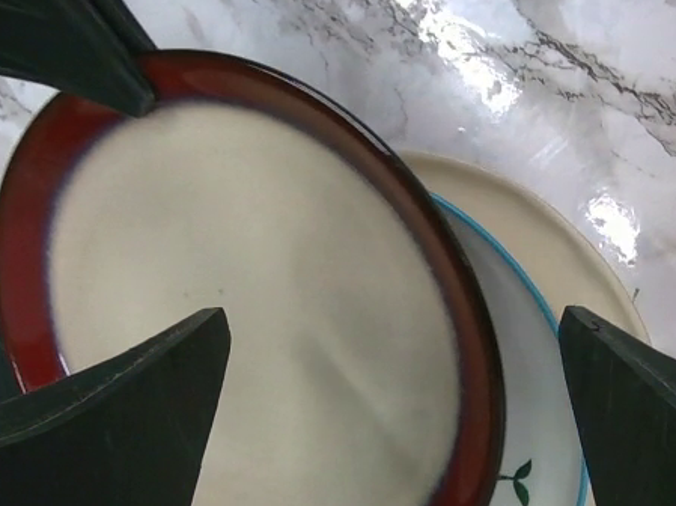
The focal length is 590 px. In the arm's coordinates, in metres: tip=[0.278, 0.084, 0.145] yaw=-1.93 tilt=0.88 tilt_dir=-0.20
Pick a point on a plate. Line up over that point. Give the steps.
Plate: pixel (569, 271)
Spot straight below the gripper: (413, 308)
Error right in the picture ≈ 0.049 m
Error up in the picture ≈ 0.009 m
Picture right, in the arm's axes = (cos(yaw), sin(yaw)) = (cos(-1.93), sin(-1.93)) = (-0.352, -0.936)
Picture up, in the arm's axes = (-sin(yaw), cos(yaw)) = (0.936, -0.352)
Move = error right * picture right + error up * picture up = 0.049 * (-0.352, -0.936) + 0.009 * (0.936, -0.352) = (-0.009, -0.049) m
Goal = tip + move = (0.278, 0.084) + (-0.009, -0.049) = (0.269, 0.035) m
Length of the move = sqrt((-0.009)^2 + (-0.049)^2) = 0.050 m
Already lined up (within 0.02 m)? 0.050 >= 0.02, so no
